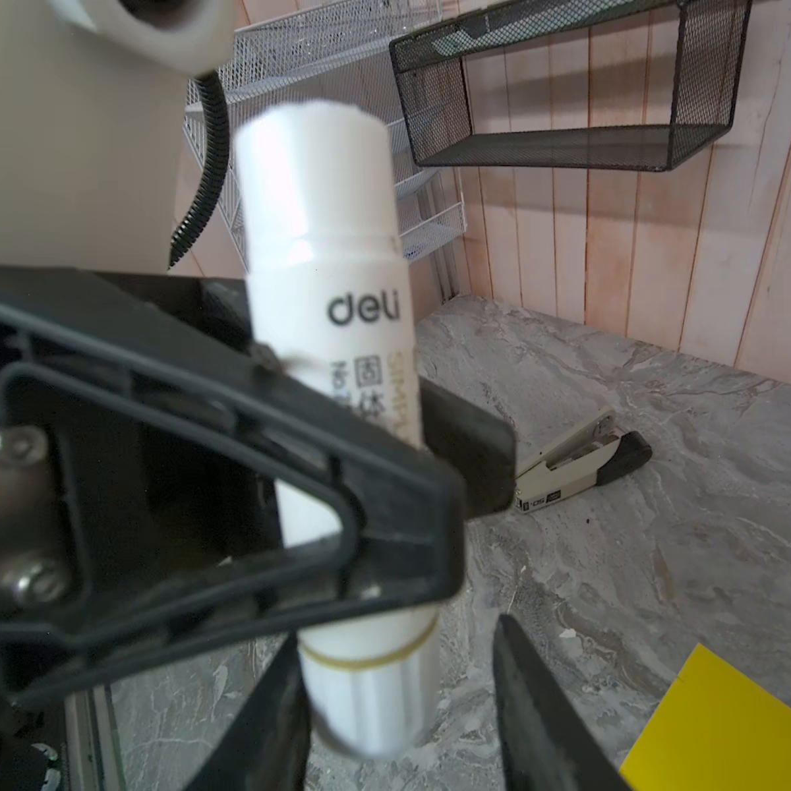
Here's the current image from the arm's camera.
**Question:** The white glue stick at pixel (329, 308): offset from the fingertips, in the hand frame? A rough figure will do.
**Answer:** Move 0 inches to the left, 3 inches up and 0 inches back.

**Question:** How far must the arm move sideways so the gripper is aligned with the stapler at pixel (575, 459)? A rough figure will do.
**Answer:** Roughly 7 inches to the right.

